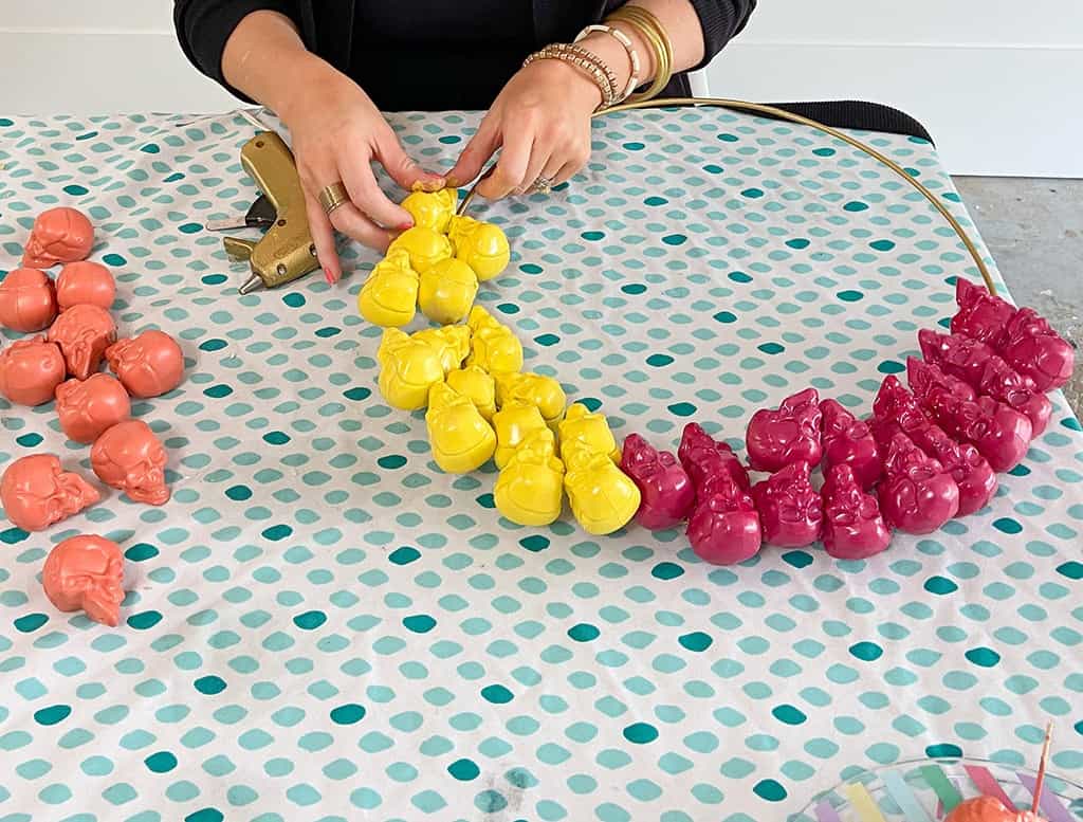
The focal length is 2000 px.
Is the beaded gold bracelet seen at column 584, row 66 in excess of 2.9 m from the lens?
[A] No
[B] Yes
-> A
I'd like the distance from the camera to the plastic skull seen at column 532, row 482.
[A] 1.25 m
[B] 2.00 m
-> A
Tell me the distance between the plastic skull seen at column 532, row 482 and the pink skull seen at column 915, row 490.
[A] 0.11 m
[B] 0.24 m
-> B
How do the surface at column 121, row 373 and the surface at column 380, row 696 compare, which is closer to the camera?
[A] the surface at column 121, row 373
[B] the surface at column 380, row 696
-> B
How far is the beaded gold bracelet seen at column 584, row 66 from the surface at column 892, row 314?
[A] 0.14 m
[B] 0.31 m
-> B
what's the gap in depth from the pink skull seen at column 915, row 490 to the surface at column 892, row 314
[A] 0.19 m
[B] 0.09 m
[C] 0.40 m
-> A
